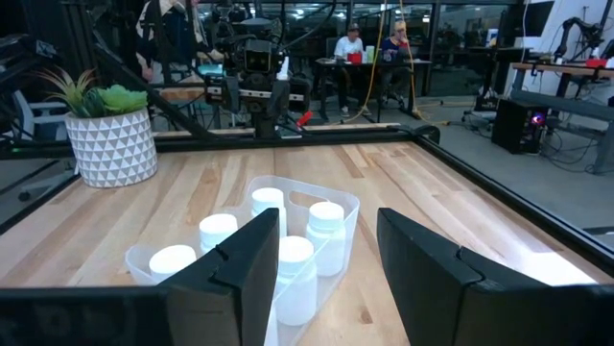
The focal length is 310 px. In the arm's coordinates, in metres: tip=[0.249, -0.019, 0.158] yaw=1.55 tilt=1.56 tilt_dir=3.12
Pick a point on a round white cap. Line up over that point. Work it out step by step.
Round white cap: at (327, 215)
Going straight down, the gripper lands: below the picture
Offset right in the picture ≈ 0.007 m
Offset up in the picture ≈ 0.182 m
Picture right, in the arm's axes = (cos(yaw), sin(yaw)) = (cos(1.55), sin(1.55)) = (0.021, 1.000)
Picture up, in the arm's axes = (-sin(yaw), cos(yaw)) = (-1.000, 0.021)
Move = offset right · picture right + offset up · picture up = 0.007 · (0.021, 1.000) + 0.182 · (-1.000, 0.021) = (-0.182, 0.011) m
Goal = tip + move = (0.249, -0.019) + (-0.182, 0.011) = (0.067, -0.008) m
Distance to move = √((-0.182)² + 0.011²) = 0.182 m
Lined up already (within 0.02 m)? 0.182 ≥ 0.02, so no
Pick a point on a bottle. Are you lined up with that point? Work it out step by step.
Bottle: at (267, 197)
Going straight down, the gripper lands: below the picture
Offset right in the picture ≈ -0.059 m
Offset up in the picture ≈ 0.223 m
Picture right, in the arm's axes = (cos(yaw), sin(yaw)) = (cos(1.55), sin(1.55)) = (0.021, 1.000)
Picture up, in the arm's axes = (-sin(yaw), cos(yaw)) = (-1.000, 0.021)
Move = offset right · picture right + offset up · picture up = -0.059 · (0.021, 1.000) + 0.223 · (-1.000, 0.021) = (-0.224, -0.054) m
Goal = tip + move = (0.249, -0.019) + (-0.224, -0.054) = (0.025, -0.073) m
Distance to move = √((-0.224)² + (-0.054)²) = 0.230 m
Lined up (within 0.02 m)? 0.230 ≥ 0.02, so no
